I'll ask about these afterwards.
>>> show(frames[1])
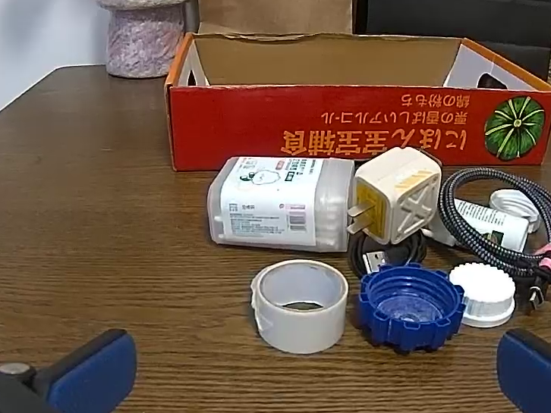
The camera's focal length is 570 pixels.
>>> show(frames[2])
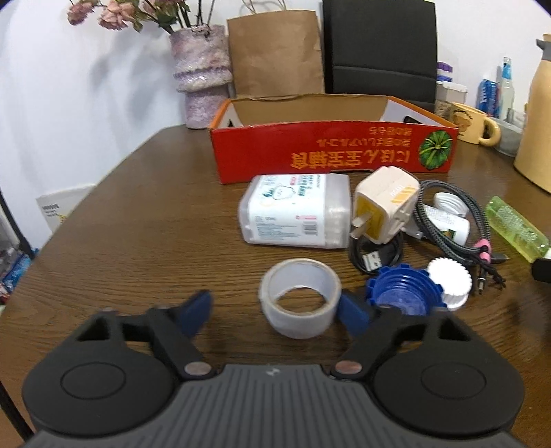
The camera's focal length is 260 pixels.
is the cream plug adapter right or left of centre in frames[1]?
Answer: right
